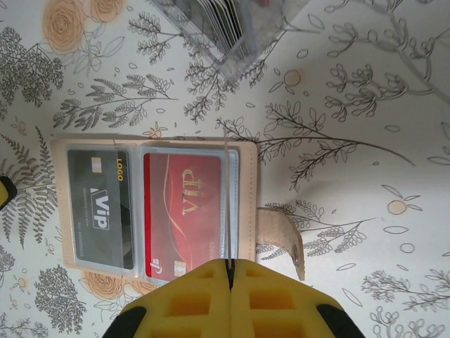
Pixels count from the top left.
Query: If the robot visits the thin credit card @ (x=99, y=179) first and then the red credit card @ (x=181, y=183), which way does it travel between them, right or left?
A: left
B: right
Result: B
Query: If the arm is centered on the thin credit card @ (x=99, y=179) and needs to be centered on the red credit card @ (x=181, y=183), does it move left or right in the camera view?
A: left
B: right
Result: B
